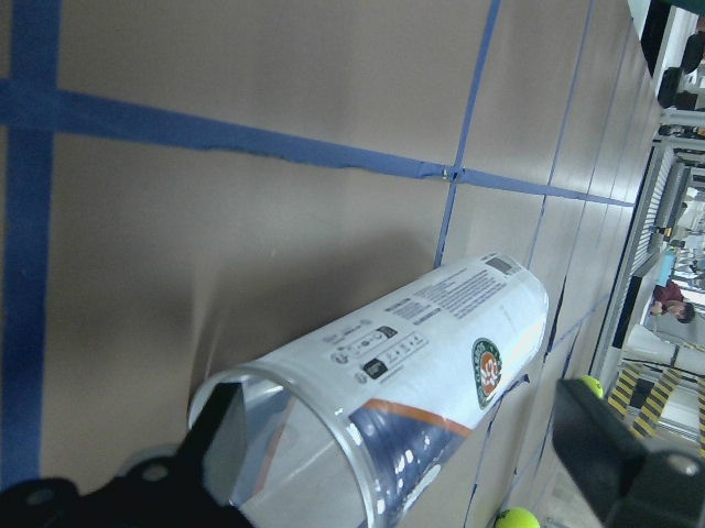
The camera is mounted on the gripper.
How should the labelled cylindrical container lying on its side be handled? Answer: Grip it gently around its body, so that it is neither crushed nor allowed to roll.
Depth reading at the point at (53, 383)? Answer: 5.4 inches
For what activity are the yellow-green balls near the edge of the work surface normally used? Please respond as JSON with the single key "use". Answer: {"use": "playing tennis"}
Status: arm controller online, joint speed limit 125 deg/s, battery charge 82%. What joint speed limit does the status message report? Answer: 125 deg/s
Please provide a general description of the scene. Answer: A cylindrical container with a printed label lies on its side on a tan surface marked with strips of blue tape, with dark gripper parts visible at the lower edge of the view. Two yellow-green balls are partly visible towards the right. A person and various equipment can be seen in the background.
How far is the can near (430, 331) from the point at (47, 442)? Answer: 5.4 inches
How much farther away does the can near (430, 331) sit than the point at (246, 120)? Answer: 1.7 inches
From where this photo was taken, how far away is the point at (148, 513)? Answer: 3.4 inches
